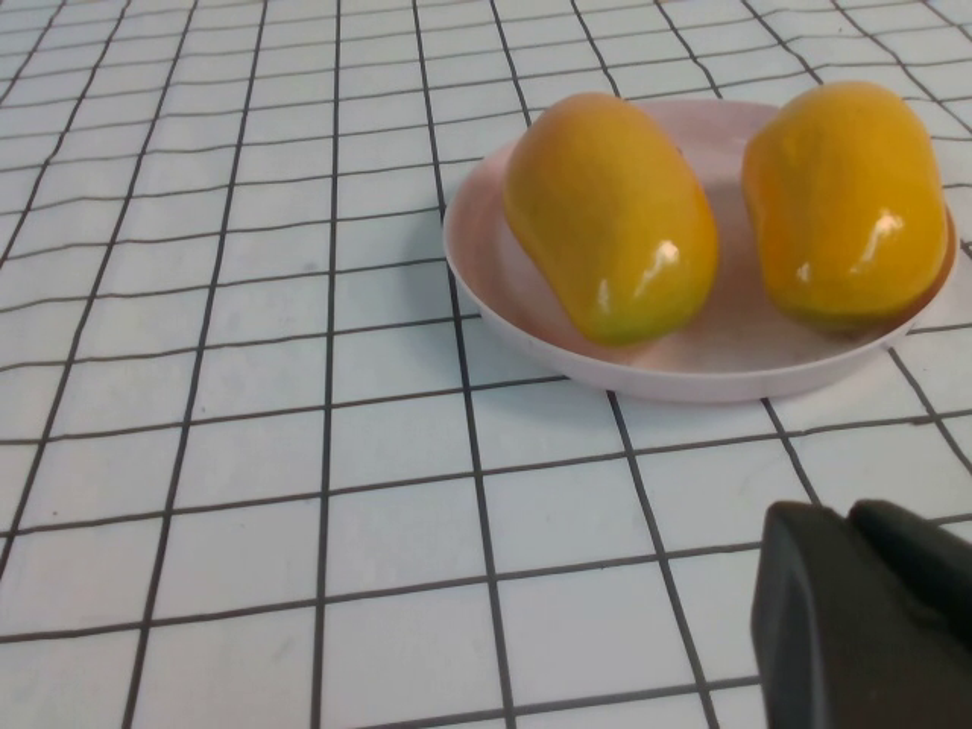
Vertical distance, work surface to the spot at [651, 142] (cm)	5.3
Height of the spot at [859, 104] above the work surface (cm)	5.9
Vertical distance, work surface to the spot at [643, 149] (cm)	5.4
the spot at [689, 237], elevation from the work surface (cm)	4.5
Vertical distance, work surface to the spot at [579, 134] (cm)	5.3
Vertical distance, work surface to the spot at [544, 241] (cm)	3.4
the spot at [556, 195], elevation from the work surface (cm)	4.4
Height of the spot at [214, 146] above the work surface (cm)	0.0
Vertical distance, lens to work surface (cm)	21.3
